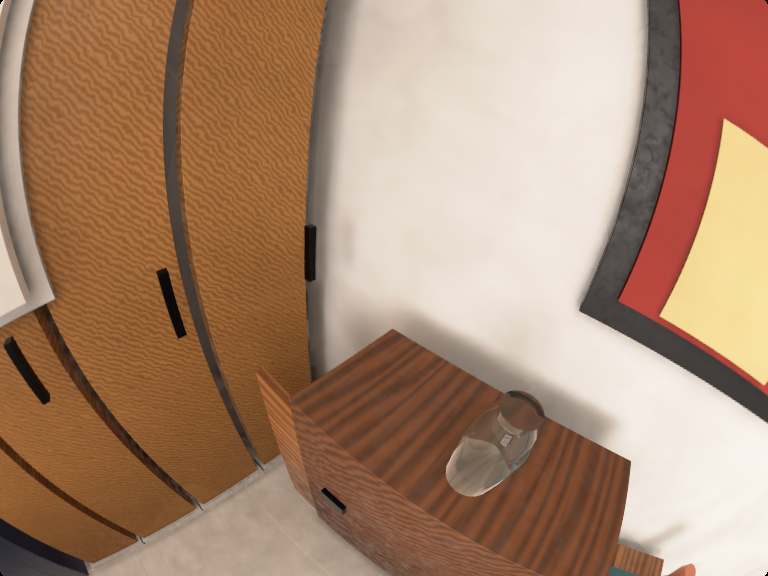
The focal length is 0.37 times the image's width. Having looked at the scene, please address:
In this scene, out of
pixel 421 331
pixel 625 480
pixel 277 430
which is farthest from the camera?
pixel 421 331

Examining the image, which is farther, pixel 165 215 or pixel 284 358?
pixel 284 358

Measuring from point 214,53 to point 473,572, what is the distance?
144.1cm

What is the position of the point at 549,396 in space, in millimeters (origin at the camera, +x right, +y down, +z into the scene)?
(547, 358, 797)

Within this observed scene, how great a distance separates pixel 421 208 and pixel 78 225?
0.993 meters

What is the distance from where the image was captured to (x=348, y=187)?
3.484ft

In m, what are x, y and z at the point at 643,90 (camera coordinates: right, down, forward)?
(0.605, -0.461, 0.357)

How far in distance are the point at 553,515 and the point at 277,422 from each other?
83.3 centimetres

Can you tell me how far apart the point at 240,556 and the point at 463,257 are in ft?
5.958

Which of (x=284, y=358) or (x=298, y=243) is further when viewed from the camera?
(x=284, y=358)

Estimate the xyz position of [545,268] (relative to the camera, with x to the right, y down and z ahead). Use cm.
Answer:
(44.0, -5.3, 69.9)

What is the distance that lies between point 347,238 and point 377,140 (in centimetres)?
41.9

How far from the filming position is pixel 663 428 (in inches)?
20.71

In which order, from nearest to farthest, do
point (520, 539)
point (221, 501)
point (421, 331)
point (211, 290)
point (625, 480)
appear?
point (520, 539)
point (625, 480)
point (211, 290)
point (421, 331)
point (221, 501)

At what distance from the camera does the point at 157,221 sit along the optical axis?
1.913 feet

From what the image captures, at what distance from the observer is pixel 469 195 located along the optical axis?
0.774 m

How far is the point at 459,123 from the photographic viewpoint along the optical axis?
707mm

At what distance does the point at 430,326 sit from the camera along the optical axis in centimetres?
103.5

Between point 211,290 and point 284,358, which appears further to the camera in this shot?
point 284,358

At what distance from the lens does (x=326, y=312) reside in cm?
144.6

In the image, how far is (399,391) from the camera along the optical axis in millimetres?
684

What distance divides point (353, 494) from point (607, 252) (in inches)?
34.90

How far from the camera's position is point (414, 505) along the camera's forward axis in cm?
43.5
